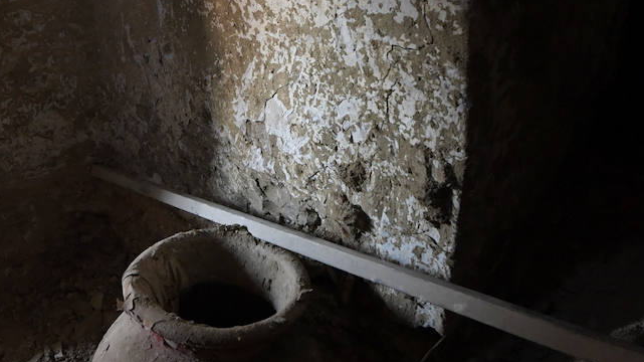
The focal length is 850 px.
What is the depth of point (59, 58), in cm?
289.2
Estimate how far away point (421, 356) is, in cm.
223.5
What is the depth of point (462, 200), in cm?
200.6
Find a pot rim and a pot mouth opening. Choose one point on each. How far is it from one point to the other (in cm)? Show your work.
Pot rim: at (209, 333), depth ≈ 186.0 cm
Pot mouth opening: at (223, 305), depth ≈ 226.7 cm
Gap in the image plane ≈ 5.7 cm
Depth gap = 226.7 - 186.0 = 40.7 cm
Total distance = √(gap in the image plane² + depth gap²) = √(5.7² + 40.7²) = 41.1 cm
